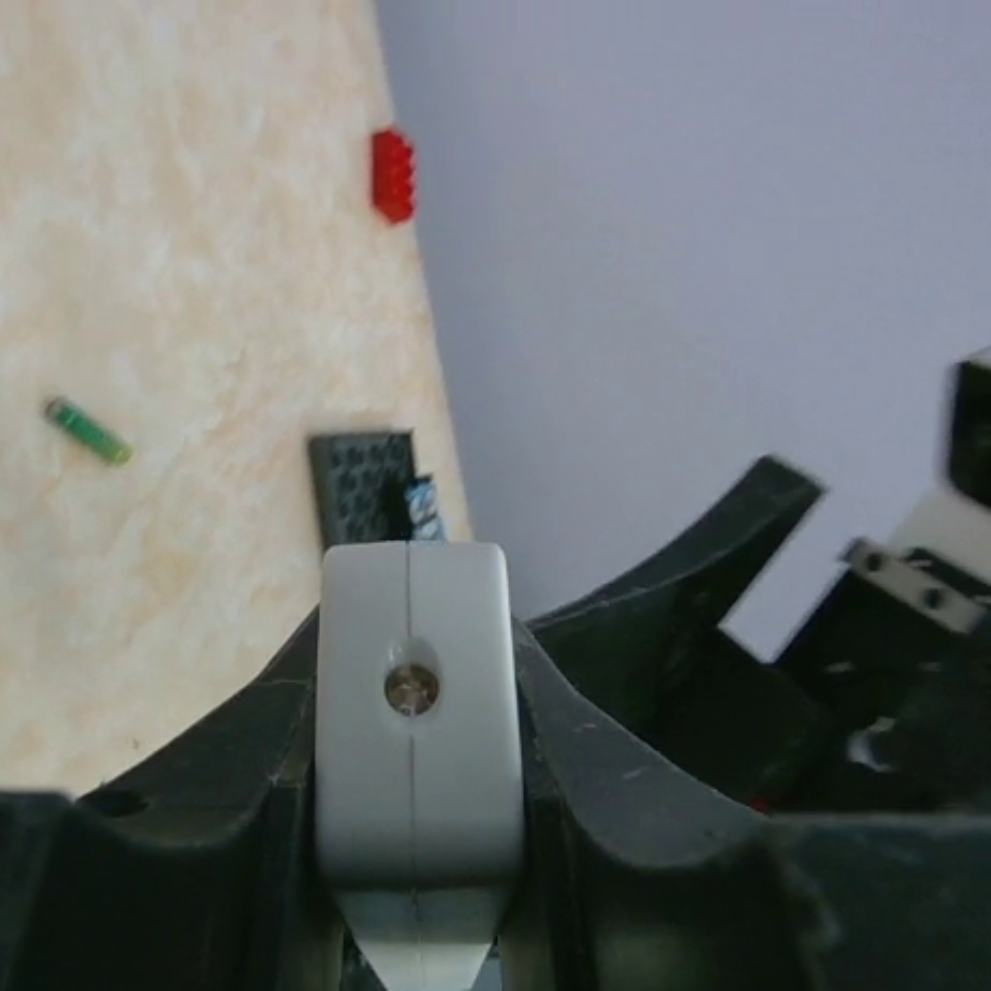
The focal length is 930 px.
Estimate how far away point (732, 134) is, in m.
0.716
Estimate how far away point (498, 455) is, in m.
0.852
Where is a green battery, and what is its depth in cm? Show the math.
Pixel: (71, 419)
Edge pixels: (48, 401), (126, 460)
Size in pixels = √((126 − 48)² + (460 − 401)²) = 98 px
Actual size ≈ 4.3 cm
Distance from the camera = focal length × actual size / size in pixels = 930 × 4.3 / 98 = 40.8 cm
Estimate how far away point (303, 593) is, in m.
0.559
